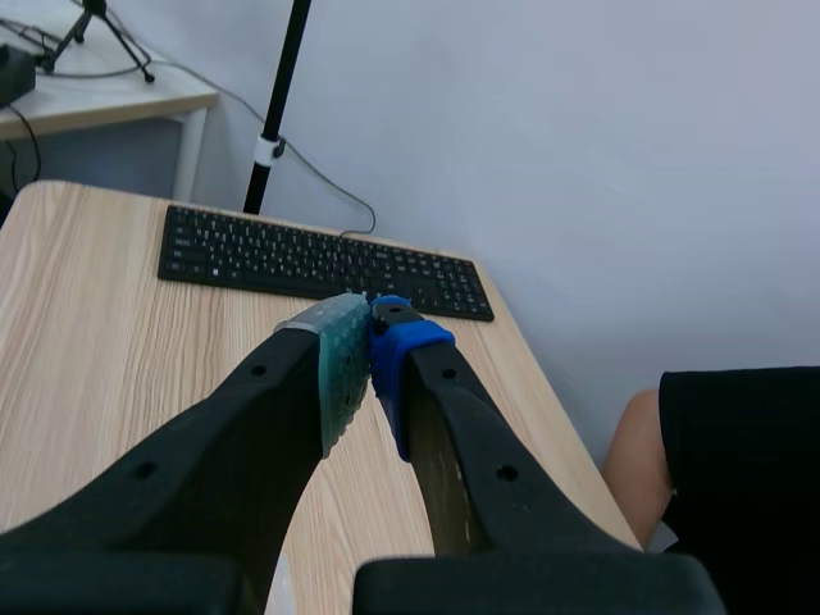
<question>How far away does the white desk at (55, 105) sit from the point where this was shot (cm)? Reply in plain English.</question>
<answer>I'd say 64.7 cm.</answer>
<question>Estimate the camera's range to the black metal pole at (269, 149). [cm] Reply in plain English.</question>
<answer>It's 64.6 cm away.</answer>
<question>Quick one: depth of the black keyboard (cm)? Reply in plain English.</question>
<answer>That's 54.4 cm.</answer>
